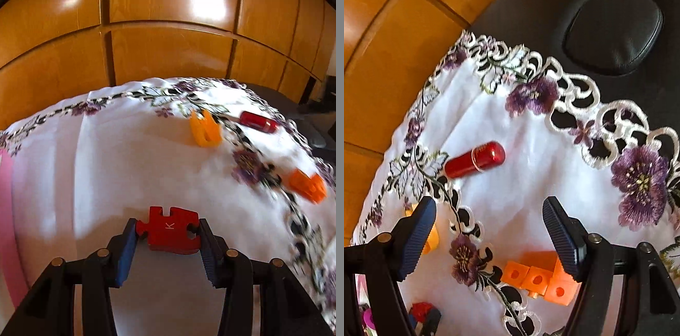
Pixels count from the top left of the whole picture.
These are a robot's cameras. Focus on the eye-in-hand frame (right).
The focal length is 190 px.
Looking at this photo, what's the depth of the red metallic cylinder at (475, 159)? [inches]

7.4in.

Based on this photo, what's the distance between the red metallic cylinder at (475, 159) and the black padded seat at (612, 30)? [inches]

8.1in.

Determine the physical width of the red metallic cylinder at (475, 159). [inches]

0.9in.

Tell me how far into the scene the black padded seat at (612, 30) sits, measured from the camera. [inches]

5.9in.

